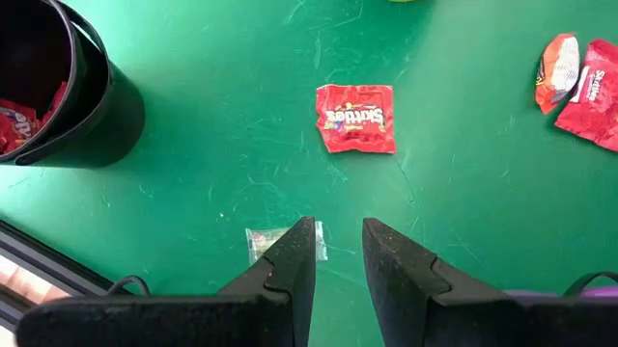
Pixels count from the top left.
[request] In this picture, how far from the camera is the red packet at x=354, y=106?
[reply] Roughly 31.7 cm.
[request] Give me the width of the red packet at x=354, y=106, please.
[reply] Around 7.5 cm, I'd say.
